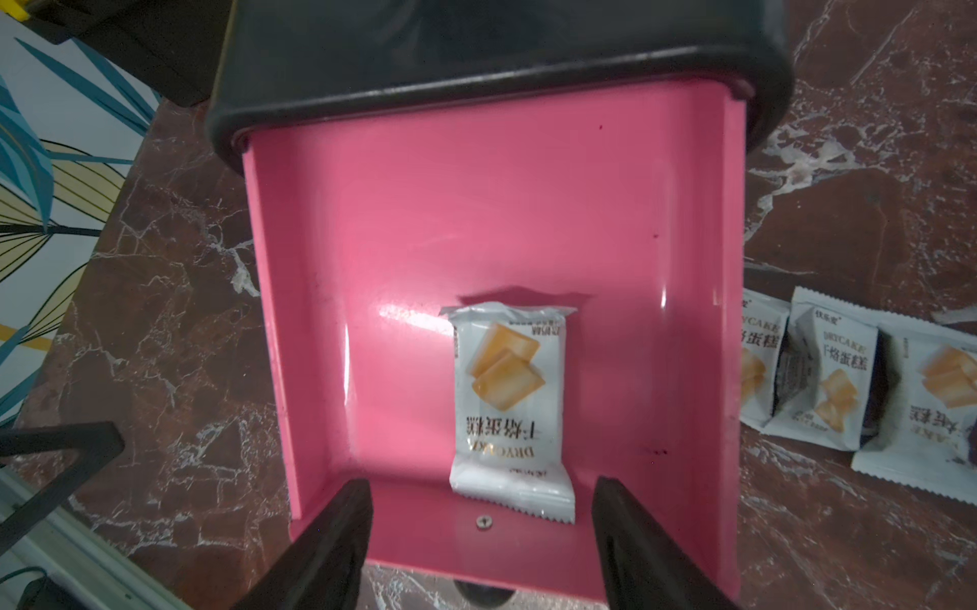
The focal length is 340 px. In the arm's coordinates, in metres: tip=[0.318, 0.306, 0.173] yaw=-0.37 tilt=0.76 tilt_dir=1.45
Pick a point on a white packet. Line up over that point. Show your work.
White packet: at (510, 407)
Going straight down, the gripper lands at: (507, 466)
Offset right in the image ~ 0.002 m
Offset up in the image ~ 0.022 m
Image right, in the arm's axes = (cos(yaw), sin(yaw)) = (cos(-0.37), sin(-0.37)) = (0.932, -0.362)
Image up, in the arm's axes = (-sin(yaw), cos(yaw)) = (0.362, 0.932)
Move = offset right * image right + offset up * image up = 0.002 * (0.932, -0.362) + 0.022 * (0.362, 0.932) = (0.010, 0.020) m
Goal = tip + move = (0.318, 0.306) + (0.010, 0.020) = (0.328, 0.326) m
Length of the move = sqrt(0.010**2 + 0.020**2) = 0.022 m
Already lined up (within 0.02 m)? 0.022 >= 0.02, so no
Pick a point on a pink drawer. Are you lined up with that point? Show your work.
Pink drawer: at (424, 212)
Going straight down, the gripper lands at: (507, 466)
Offset right in the image ~ -0.033 m
Offset up in the image ~ 0.100 m
Image right, in the arm's axes = (cos(yaw), sin(yaw)) = (cos(-0.37), sin(-0.37)) = (0.932, -0.362)
Image up, in the arm's axes = (-sin(yaw), cos(yaw)) = (0.362, 0.932)
Move = offset right * image right + offset up * image up = -0.033 * (0.932, -0.362) + 0.100 * (0.362, 0.932) = (0.005, 0.105) m
Goal = tip + move = (0.318, 0.306) + (0.005, 0.105) = (0.323, 0.411) m
Length of the move = sqrt(0.005**2 + 0.105**2) = 0.105 m
Lined up (within 0.02 m)? 0.105 >= 0.02, so no
